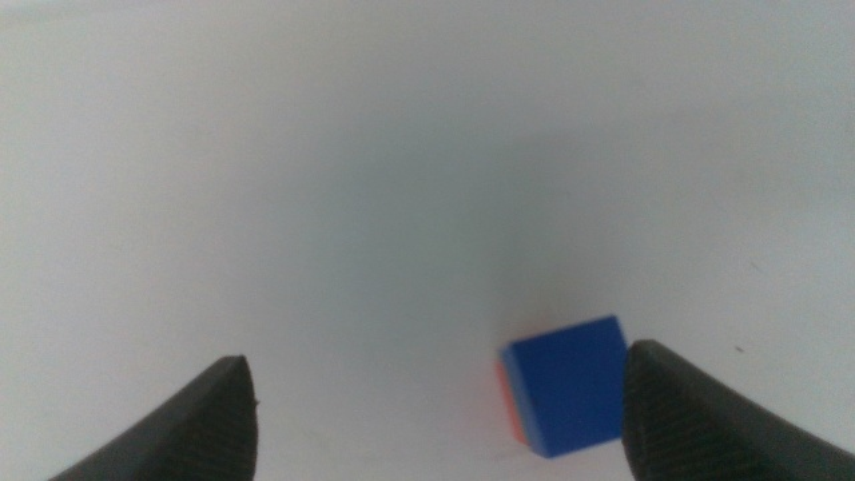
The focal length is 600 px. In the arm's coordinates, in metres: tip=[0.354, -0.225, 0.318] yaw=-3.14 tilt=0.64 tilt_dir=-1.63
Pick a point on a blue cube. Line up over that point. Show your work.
Blue cube: at (563, 366)
Spot straight below the gripper: (420, 405)
Offset right in the image ≈ 0.068 m
Offset up in the image ≈ 0.017 m
Image right, in the arm's axes = (cos(yaw), sin(yaw)) = (cos(-3.14), sin(-3.14)) = (-1.000, -0.002)
Image up, in the arm's axes = (-sin(yaw), cos(yaw)) = (0.002, -1.000)
Move = offset right × image right + offset up × image up = 0.068 × (-1.000, -0.002) + 0.017 × (0.002, -1.000) = (-0.068, -0.017) m
Target = tip + move = (0.354, -0.225) + (-0.068, -0.017) = (0.286, -0.242) m
Length of the move = √((-0.068)² + (-0.017)²) = 0.070 m
Lined up before moving (within 0.02 m)? 0.070 ≥ 0.02, so no
